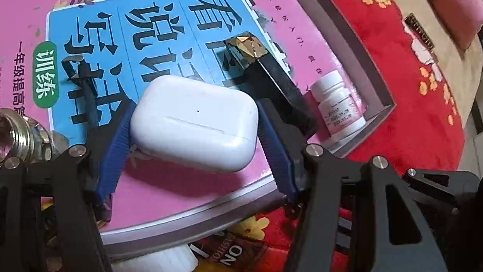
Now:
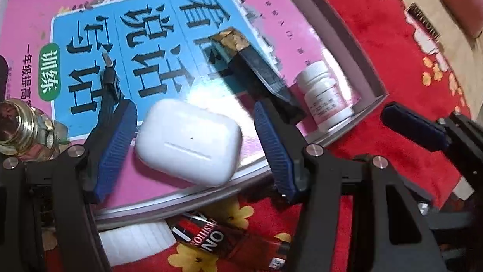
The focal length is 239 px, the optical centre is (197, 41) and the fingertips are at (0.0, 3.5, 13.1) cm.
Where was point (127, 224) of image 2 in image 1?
[137, 255]
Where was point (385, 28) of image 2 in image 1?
[385, 37]
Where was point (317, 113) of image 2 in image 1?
[331, 123]
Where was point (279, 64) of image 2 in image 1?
[291, 72]
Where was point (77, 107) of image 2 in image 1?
[78, 116]
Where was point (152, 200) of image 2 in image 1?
[163, 219]
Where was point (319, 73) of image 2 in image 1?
[335, 82]
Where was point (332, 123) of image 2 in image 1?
[347, 133]
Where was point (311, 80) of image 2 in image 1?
[327, 90]
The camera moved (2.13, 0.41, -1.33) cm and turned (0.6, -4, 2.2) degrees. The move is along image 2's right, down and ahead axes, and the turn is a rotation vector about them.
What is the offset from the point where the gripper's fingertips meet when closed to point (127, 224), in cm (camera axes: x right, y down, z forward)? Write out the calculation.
Same point in image 1: (137, 255)
Lens distortion: too large to triangulate
Depth by eye ≈ 8.3 cm
Right of the camera ≈ -3.2 cm
Down from the camera ≈ 8.4 cm
Offset = (right, down, depth) - fingertips = (-3.2, 8.4, 8.3) - (0.0, 3.5, 13.1) = (-3.2, 4.9, -4.8) cm
Between the fingers? no
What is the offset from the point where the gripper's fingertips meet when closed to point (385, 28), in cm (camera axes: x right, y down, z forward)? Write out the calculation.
Same point in image 1: (385, 37)
Lens distortion: too large to triangulate
Depth by eye ≈ 23.6 cm
Right of the camera ≈ 24.3 cm
Down from the camera ≈ -1.7 cm
Offset = (right, down, depth) - fingertips = (24.3, -1.7, 23.6) - (0.0, 3.5, 13.1) = (24.3, -5.2, 10.5) cm
Between the fingers? no
